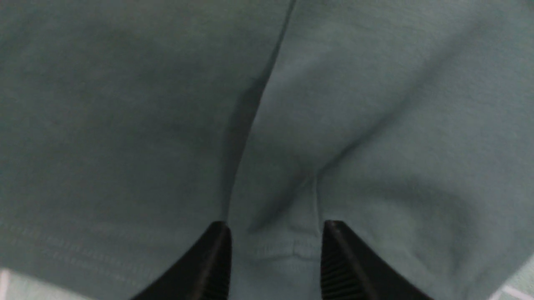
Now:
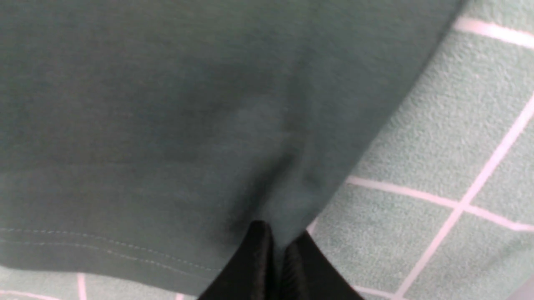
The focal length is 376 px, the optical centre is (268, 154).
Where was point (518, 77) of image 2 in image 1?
out of view
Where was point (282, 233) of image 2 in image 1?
on the gripper
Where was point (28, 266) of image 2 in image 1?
out of view
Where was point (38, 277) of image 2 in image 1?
out of view
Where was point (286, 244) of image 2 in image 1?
on the gripper
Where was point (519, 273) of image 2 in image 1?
out of view
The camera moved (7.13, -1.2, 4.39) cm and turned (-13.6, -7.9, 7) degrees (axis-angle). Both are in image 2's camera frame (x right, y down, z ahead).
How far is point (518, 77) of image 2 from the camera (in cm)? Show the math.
Match in image 1: out of view, so can't triangulate
Estimated depth: about 8.8 cm
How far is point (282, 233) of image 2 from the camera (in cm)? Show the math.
Match in image 1: it moves with the camera, so can't triangulate
Estimated depth: about 10.4 cm
